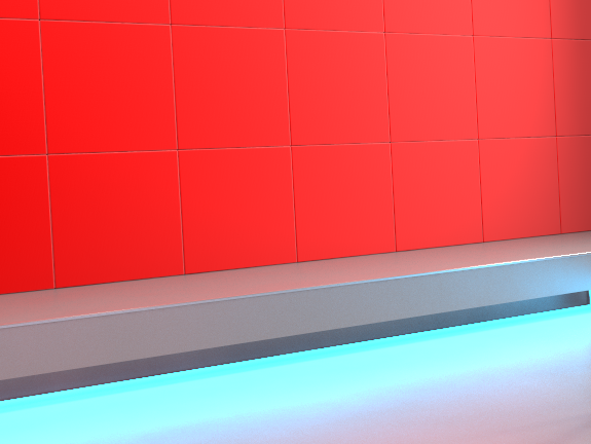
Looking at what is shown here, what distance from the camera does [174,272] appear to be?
3.69 meters

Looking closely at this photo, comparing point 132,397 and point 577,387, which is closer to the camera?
point 577,387

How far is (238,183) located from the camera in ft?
12.5

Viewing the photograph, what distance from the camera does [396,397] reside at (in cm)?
253

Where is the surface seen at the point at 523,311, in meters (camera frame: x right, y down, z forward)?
(0.94, 0.37, 3.71)

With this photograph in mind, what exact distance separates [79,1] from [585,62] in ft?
8.47

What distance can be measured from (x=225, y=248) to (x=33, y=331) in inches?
47.7

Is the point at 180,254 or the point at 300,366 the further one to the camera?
the point at 180,254

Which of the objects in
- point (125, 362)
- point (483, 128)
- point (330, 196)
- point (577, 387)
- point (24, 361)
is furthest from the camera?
point (483, 128)

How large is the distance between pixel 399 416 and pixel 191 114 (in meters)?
1.79

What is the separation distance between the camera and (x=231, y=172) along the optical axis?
149 inches

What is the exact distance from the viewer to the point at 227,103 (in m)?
3.77

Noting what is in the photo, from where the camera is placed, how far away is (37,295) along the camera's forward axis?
131 inches

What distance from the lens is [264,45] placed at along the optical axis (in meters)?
3.83

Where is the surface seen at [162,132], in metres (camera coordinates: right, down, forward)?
(-0.52, -0.36, 3.65)

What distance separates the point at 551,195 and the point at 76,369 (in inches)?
103

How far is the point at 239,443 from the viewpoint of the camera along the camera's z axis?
220 cm

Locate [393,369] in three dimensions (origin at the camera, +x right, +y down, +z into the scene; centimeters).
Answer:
(31, 46, 288)

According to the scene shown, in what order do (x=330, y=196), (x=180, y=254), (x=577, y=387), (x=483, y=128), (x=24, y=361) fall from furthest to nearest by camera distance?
(x=483, y=128) > (x=330, y=196) > (x=180, y=254) > (x=24, y=361) > (x=577, y=387)

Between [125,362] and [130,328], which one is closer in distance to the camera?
[130,328]

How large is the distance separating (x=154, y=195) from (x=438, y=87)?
4.75 ft

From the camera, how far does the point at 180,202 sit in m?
3.69

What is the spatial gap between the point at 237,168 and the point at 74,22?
853 mm
